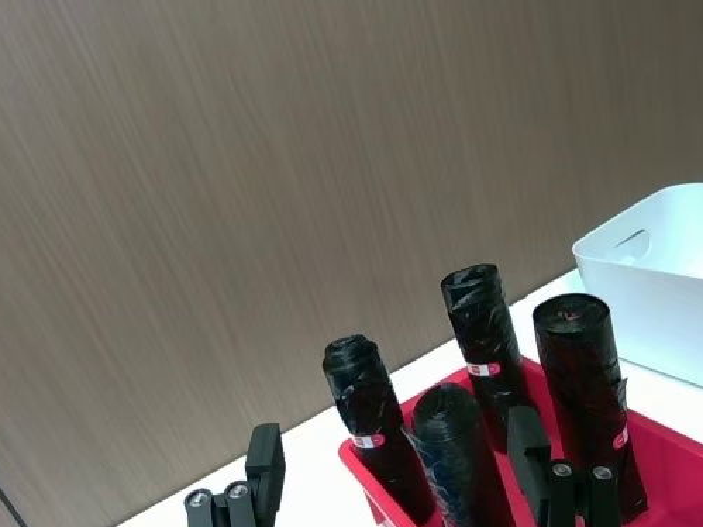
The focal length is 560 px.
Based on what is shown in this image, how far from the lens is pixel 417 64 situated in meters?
0.586

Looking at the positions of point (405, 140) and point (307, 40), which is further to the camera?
point (405, 140)

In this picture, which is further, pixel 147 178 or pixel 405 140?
pixel 405 140

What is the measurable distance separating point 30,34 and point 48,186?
12.2cm

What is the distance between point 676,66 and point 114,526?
0.886 metres

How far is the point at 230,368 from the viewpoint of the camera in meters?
0.574

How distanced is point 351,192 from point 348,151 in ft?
0.140

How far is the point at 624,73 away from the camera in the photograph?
0.705 metres

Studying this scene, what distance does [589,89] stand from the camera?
2.253 feet

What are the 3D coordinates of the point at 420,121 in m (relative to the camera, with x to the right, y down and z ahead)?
(0.076, -0.155, 0.602)

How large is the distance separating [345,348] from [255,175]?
0.739 feet

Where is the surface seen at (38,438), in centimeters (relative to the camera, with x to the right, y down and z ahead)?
(-28.3, 15.9, 51.3)

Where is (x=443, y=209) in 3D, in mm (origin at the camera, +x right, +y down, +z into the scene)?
(106, -63, 636)

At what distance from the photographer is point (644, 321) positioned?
483 mm

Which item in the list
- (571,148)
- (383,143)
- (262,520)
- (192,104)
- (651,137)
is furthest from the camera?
(651,137)

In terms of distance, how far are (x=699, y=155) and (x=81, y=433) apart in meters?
0.873

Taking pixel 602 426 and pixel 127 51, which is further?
pixel 127 51

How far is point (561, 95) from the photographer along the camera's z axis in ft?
2.201

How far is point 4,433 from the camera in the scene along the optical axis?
50.1 centimetres

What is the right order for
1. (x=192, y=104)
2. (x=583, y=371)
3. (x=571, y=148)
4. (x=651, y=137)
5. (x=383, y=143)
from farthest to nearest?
(x=651, y=137)
(x=571, y=148)
(x=383, y=143)
(x=192, y=104)
(x=583, y=371)

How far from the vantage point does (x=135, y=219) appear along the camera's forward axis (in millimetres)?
509

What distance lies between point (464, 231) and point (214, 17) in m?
0.353

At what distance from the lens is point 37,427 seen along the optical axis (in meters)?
0.510
